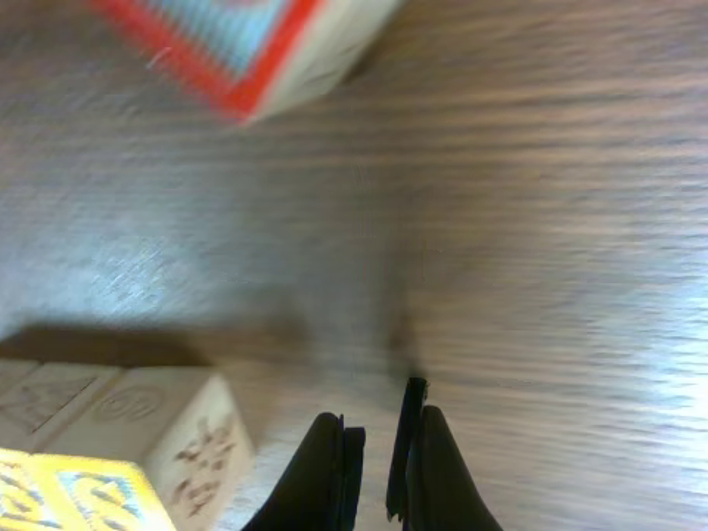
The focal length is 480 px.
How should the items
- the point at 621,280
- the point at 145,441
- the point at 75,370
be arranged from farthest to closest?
the point at 75,370, the point at 145,441, the point at 621,280

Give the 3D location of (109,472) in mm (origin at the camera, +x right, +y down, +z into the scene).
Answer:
(-50, 42, 97)

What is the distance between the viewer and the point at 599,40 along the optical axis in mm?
67

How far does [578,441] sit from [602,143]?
5.9 cm

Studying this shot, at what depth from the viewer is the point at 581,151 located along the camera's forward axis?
73 millimetres

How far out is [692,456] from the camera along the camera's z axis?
9.0 centimetres

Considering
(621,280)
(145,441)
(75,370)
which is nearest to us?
(621,280)

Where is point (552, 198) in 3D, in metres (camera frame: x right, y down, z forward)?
(0.032, -0.011, 0.077)

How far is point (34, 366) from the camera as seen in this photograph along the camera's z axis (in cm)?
13.2

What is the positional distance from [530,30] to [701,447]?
0.081m

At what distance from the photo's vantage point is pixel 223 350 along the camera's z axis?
0.114 metres

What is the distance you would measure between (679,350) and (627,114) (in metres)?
0.042

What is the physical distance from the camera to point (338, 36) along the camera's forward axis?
6.0cm

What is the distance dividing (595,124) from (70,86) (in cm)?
9.7

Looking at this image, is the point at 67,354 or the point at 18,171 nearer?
the point at 18,171

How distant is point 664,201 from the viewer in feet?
0.239

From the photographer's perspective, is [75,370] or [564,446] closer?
[564,446]

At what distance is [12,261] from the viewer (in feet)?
0.399

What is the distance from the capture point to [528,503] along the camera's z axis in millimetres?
107

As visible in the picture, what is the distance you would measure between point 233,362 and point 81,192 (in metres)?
0.051

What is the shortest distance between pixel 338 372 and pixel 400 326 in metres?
0.020

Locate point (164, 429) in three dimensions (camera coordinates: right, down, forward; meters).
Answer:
(-0.041, 0.036, 0.103)

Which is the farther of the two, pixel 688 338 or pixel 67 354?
pixel 67 354
